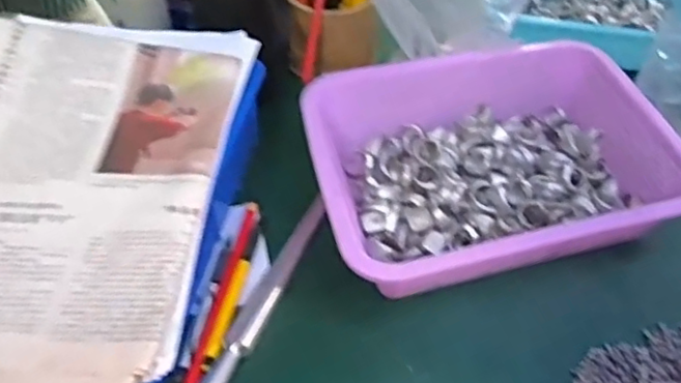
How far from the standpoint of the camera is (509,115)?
64.1 cm

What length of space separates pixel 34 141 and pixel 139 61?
3.72 inches

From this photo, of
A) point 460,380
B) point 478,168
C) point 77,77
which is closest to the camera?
point 460,380

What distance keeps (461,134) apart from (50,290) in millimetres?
356

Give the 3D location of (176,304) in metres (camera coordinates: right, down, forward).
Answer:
(-0.096, 0.066, 0.412)

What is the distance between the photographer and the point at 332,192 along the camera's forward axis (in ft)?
1.583

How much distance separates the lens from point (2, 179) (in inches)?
18.51

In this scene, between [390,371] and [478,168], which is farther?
[478,168]

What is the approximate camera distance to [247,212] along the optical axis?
0.572 metres

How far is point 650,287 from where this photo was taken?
530 millimetres

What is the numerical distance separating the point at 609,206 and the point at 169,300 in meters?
0.350

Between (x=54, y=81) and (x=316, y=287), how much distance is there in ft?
0.841

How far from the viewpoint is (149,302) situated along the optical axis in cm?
41.0

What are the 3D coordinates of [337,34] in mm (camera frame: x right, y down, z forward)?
(-2, -160, 633)

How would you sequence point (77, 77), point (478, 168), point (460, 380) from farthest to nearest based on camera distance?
1. point (478, 168)
2. point (77, 77)
3. point (460, 380)

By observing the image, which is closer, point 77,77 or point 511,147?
point 77,77

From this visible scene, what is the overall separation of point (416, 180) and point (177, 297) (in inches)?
9.23

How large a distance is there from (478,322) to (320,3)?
33.6 centimetres

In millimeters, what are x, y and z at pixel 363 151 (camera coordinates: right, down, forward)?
(23, -39, 594)

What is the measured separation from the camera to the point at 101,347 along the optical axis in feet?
1.297

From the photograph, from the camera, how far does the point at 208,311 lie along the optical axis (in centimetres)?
51.0

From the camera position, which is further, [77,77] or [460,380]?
[77,77]

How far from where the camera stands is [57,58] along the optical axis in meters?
0.518
